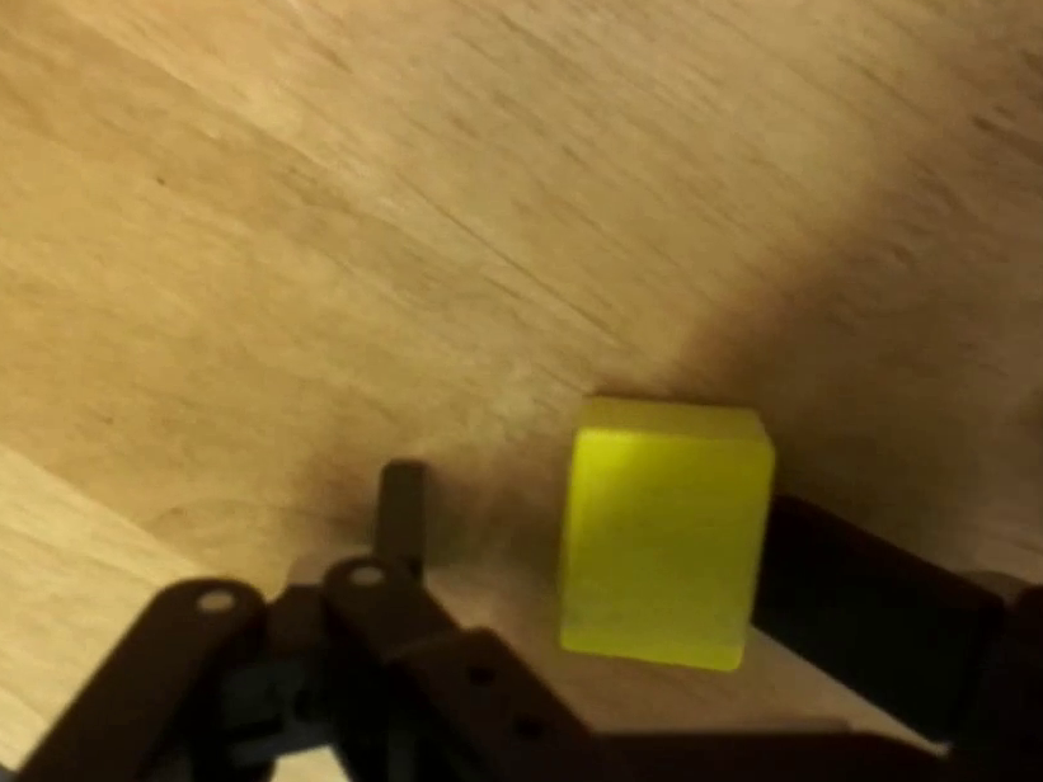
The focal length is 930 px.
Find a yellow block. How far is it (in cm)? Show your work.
Position in the image: (667, 542)
Endpoints: (646, 662), (680, 404)
Apparent size = √((680 − 646)² + (662 − 404)²) = 260 px
Real size ≈ 4.0 cm
Depth = focal length × real size ÷ apparent size = 930 × 4.0 ÷ 260 = 14.3 cm
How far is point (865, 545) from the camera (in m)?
0.134
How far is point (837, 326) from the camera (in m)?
0.141
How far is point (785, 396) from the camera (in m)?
0.146
